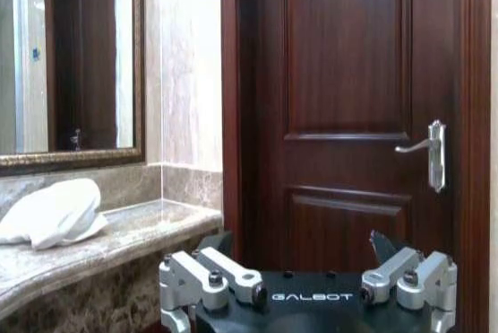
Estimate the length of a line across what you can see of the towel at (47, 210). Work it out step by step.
Actual span: about 15.6 cm
Opposite edges: (42, 190), (56, 245)
Span in pixels = sqrt((56 - 42)^2 + (245 - 190)^2) = 57 px
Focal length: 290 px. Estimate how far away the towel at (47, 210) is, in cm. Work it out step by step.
Depth = focal length * actual span / span in pixels = 290 * 15.6 / 57 = 79.4 cm
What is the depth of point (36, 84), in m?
1.816
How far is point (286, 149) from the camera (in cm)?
103.3
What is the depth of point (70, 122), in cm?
177.7
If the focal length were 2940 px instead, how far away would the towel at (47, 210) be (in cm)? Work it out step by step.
Depth = focal length * actual span / span in pixels = 2940 * 15.6 / 57 = 804.6 cm
